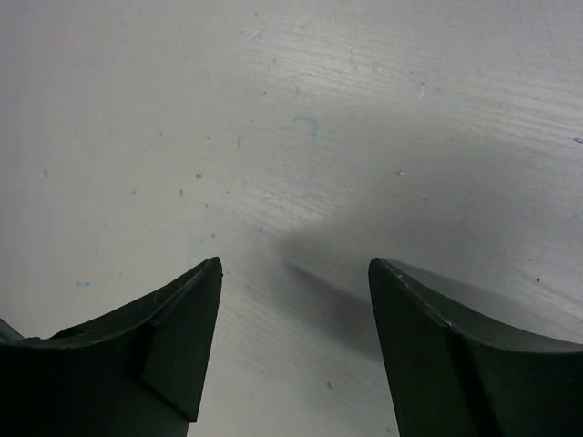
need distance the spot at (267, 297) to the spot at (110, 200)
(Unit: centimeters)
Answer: about 11.9 centimeters
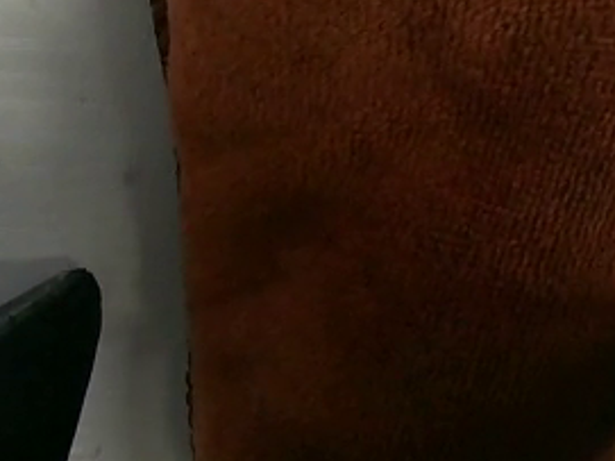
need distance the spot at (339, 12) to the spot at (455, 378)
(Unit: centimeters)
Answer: about 5.1 centimeters
